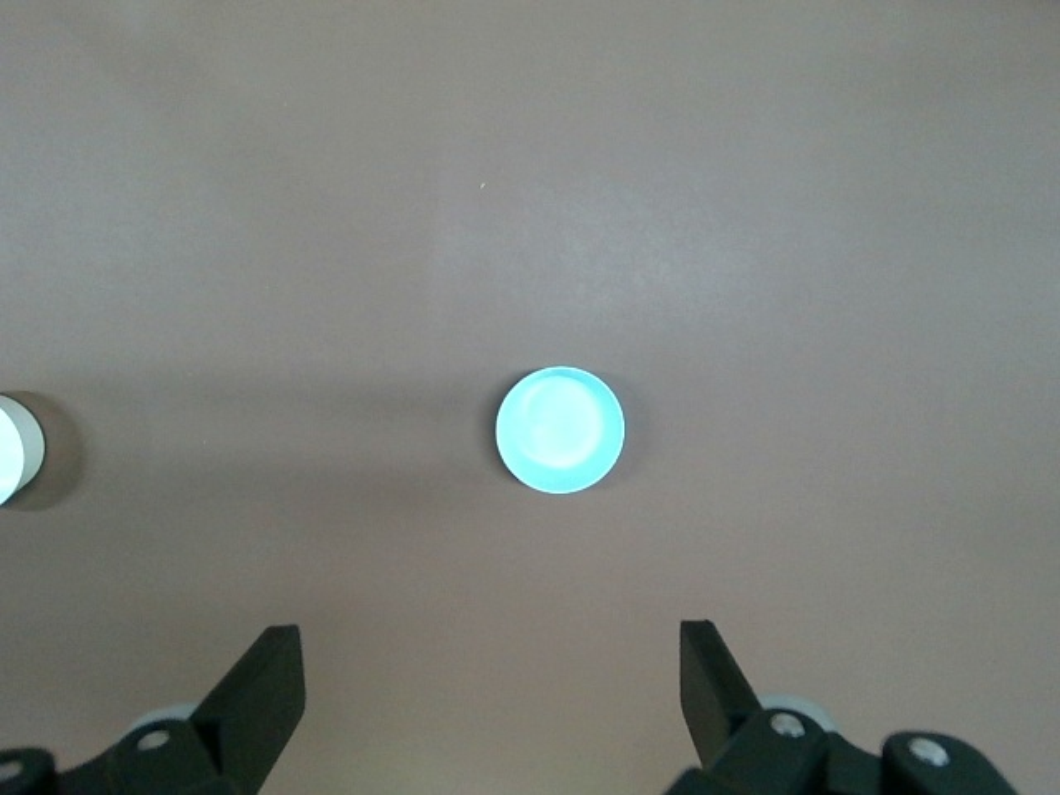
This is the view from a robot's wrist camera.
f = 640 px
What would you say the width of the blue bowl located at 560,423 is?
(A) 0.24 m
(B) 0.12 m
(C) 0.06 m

(B)

